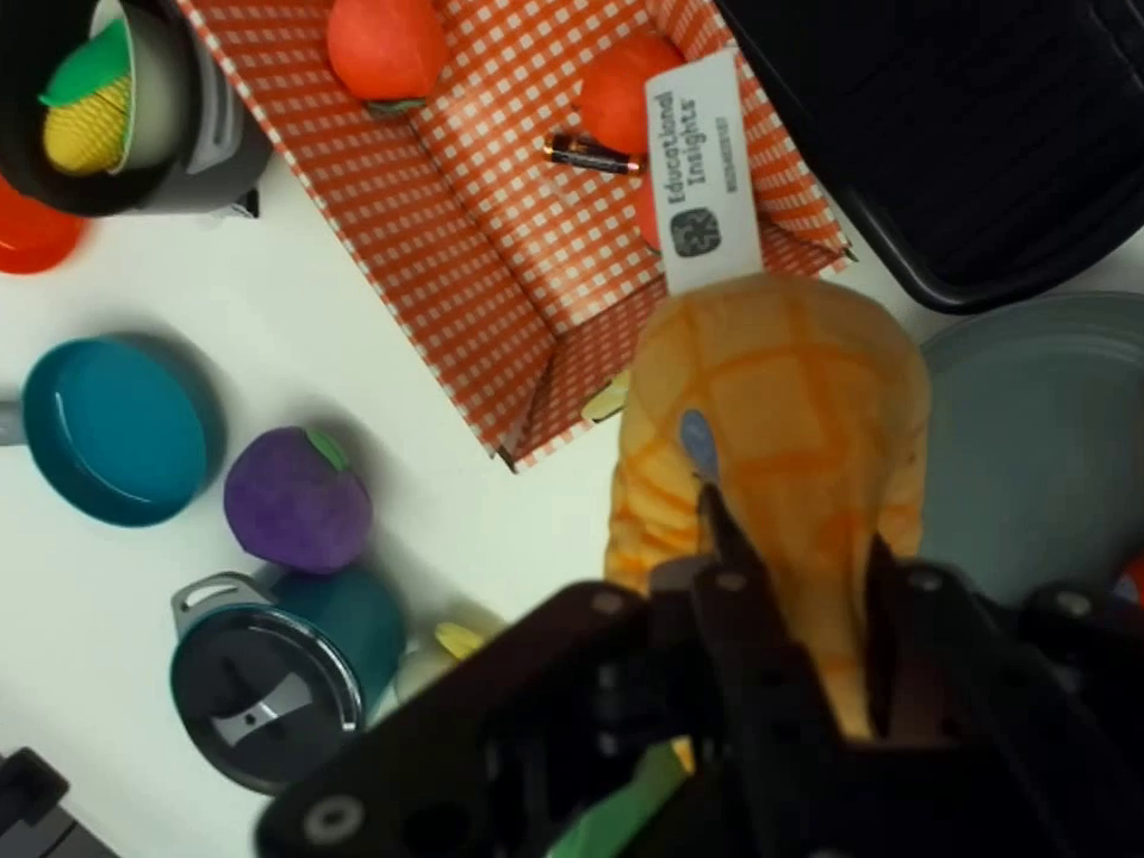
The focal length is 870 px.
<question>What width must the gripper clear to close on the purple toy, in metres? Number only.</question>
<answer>0.072</answer>
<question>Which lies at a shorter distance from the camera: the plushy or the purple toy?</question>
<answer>plushy</answer>
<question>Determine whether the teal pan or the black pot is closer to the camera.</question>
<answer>black pot</answer>
